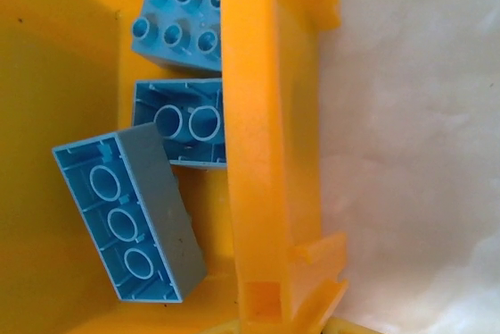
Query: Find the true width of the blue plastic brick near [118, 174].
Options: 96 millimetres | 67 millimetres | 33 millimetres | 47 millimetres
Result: 33 millimetres
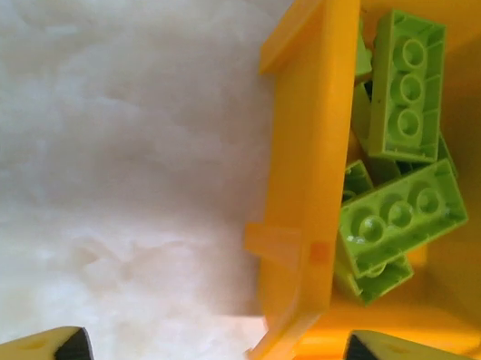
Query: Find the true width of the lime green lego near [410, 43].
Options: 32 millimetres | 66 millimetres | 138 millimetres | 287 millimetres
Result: 32 millimetres
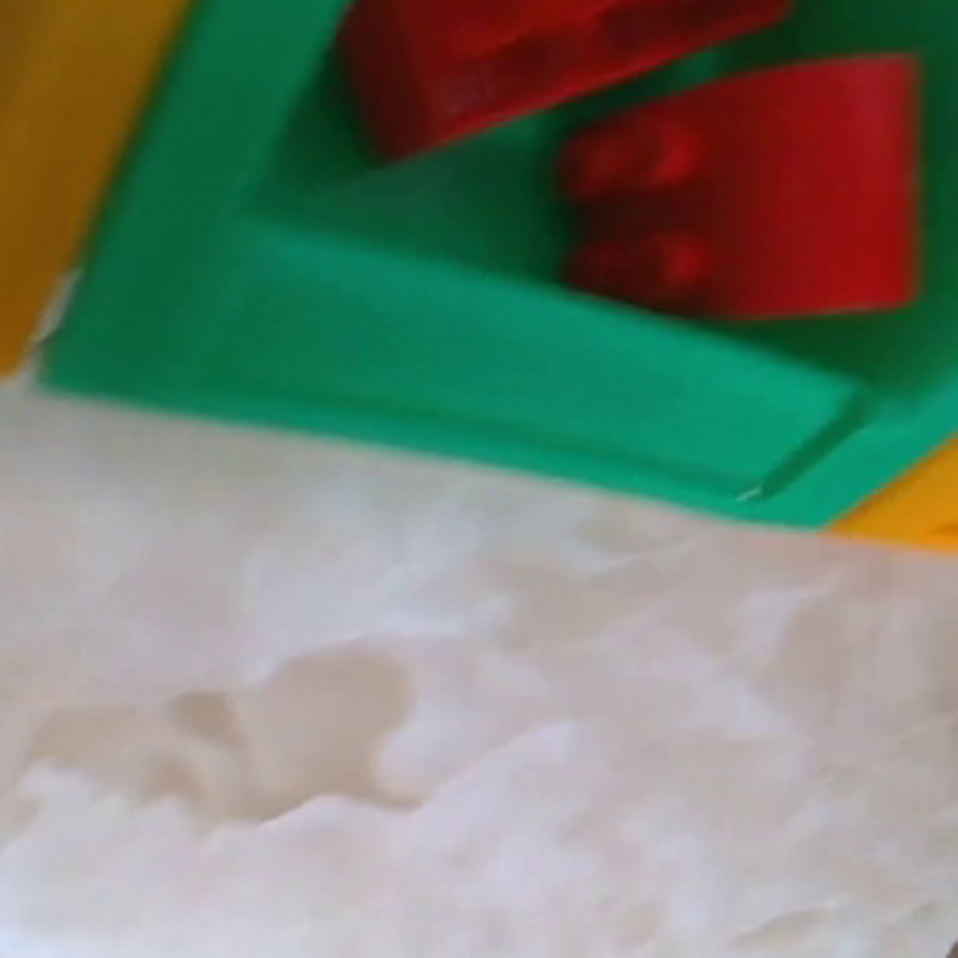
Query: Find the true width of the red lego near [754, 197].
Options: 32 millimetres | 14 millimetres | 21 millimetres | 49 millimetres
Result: 32 millimetres
